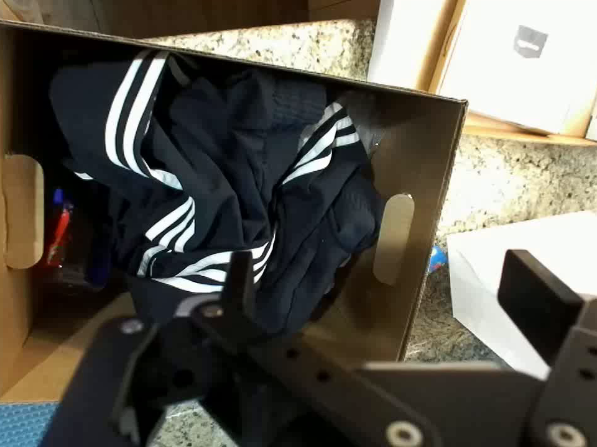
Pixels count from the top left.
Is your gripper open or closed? Open
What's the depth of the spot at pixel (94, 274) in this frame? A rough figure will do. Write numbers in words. Fifty-two centimetres
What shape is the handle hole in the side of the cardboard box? It is a long slot with rounded ends.
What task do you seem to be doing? Handling clothing in a cardboard box
